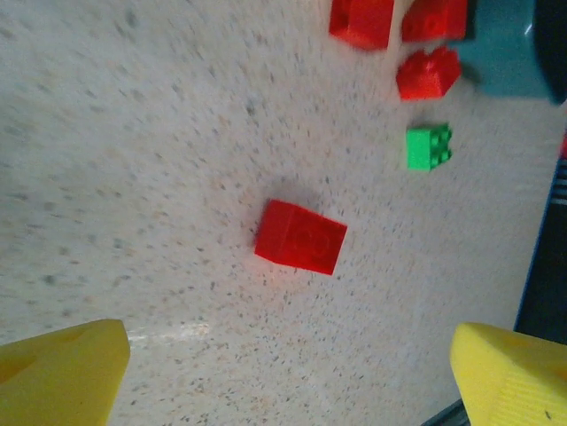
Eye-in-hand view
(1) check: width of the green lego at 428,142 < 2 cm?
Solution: no
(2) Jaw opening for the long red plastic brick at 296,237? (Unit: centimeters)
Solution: 3.0
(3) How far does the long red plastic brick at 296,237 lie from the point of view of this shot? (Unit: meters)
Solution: 0.180
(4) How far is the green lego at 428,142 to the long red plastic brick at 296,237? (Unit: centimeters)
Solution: 14.5
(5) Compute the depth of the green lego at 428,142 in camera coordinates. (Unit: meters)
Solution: 0.259
